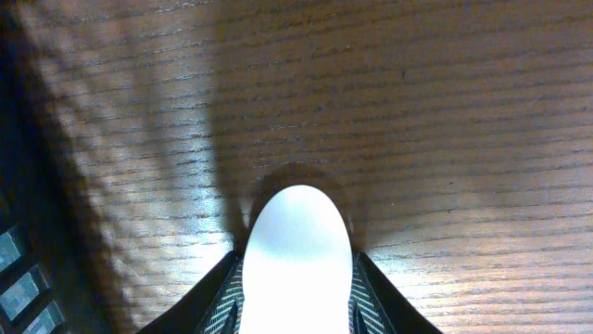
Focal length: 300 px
What is the distance between the camera and the surface at (x=452, y=115)? [centimetres] Answer in a sentence.
=> The distance between the lens and the surface at (x=452, y=115) is 7.7 cm.
What's the distance from my viewpoint to the surface at (x=585, y=209)? [centimetres] Answer in a sentence.
=> The camera sees the surface at (x=585, y=209) at a depth of 8.4 cm.
How much distance separates the camera from the surface at (x=317, y=70)? [centimetres] Answer in a sentence.
=> Seen from the camera, the surface at (x=317, y=70) lies at a depth of 7.4 cm.
Let me check the distance from the surface at (x=452, y=115) to the surface at (x=403, y=301). [centimetres] Answer in a sentence.
=> The vector from the surface at (x=452, y=115) to the surface at (x=403, y=301) has a length of 4.7 cm.
The surface at (x=585, y=209) is how far from the surface at (x=76, y=15)? [centimetres] Answer in a sentence.
=> The distance separating the surface at (x=76, y=15) and the surface at (x=585, y=209) is roughly 14.4 cm.
If I'm looking through this camera, how far away is the surface at (x=403, y=301)? [centimetres] Answer in a sentence.
=> The distance from the camera to the surface at (x=403, y=301) is 6.3 cm.
